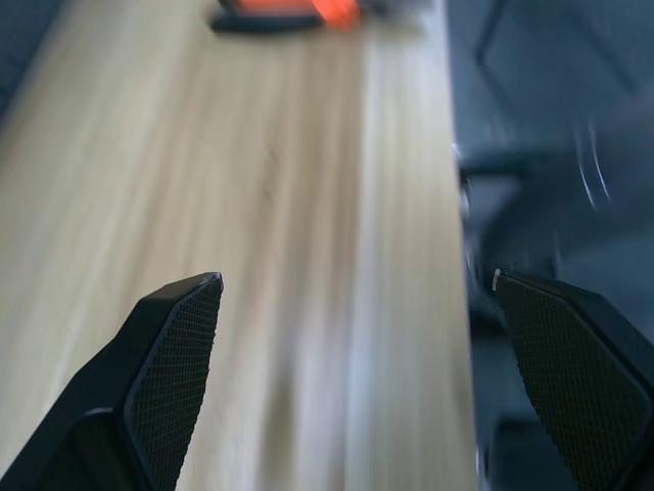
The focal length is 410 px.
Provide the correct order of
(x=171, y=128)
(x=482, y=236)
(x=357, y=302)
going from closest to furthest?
1. (x=357, y=302)
2. (x=171, y=128)
3. (x=482, y=236)

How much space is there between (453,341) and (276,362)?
0.271ft

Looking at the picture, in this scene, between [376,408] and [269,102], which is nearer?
[376,408]

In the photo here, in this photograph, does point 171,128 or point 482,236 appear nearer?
point 171,128

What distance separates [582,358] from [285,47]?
0.27 metres

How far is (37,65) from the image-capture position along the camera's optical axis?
27.2 cm

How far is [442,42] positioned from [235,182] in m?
0.17

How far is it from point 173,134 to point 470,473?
0.24 m

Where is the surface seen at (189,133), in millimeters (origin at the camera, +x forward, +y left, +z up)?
(245, 84, 70)

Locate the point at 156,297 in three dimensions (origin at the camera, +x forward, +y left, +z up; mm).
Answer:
(80, 34, -10)

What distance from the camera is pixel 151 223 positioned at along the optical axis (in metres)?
0.22

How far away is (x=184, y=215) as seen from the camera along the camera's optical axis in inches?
8.63

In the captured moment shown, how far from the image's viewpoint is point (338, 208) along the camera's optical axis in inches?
8.61

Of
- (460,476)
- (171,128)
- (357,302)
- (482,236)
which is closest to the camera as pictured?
(460,476)

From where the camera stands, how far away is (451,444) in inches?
6.67

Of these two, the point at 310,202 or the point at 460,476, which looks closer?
the point at 460,476

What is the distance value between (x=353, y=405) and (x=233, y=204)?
12.1 centimetres

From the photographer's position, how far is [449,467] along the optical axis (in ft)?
0.54

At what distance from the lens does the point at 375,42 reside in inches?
10.78

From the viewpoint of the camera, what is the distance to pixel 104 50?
0.913ft

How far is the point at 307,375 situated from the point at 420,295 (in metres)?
0.07

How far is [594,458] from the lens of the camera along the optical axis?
0.218 ft

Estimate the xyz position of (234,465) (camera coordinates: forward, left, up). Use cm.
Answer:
(16.8, 3.9, -9.2)
